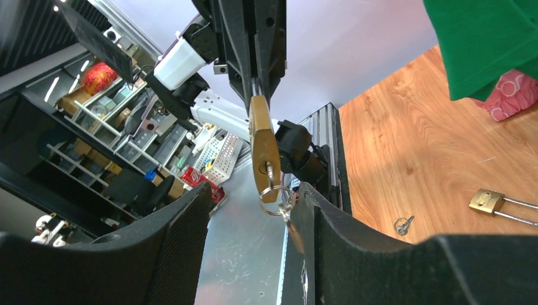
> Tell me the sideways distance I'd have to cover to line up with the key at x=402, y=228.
20.3 cm to the right.
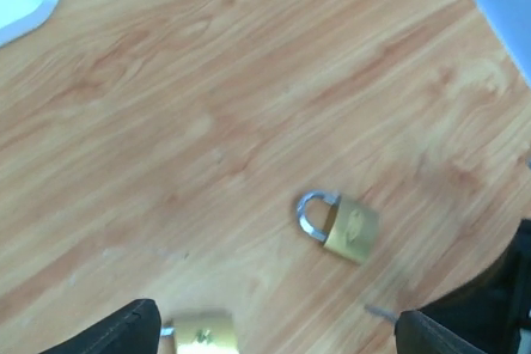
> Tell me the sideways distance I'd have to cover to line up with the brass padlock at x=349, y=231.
5.8 cm to the right.
